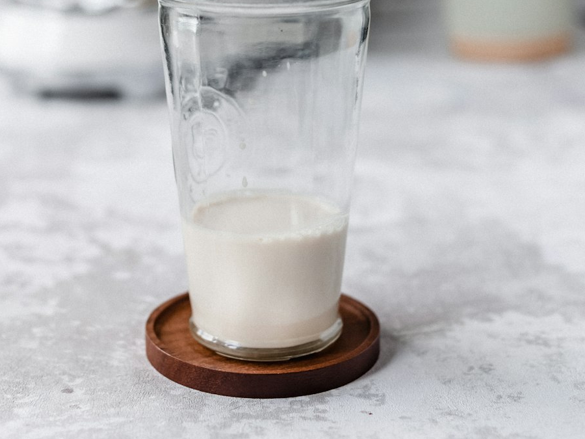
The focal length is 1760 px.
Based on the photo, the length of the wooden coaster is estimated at 3.9 in.
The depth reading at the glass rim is 29.5 in.
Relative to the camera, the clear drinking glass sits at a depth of 30.1 in.
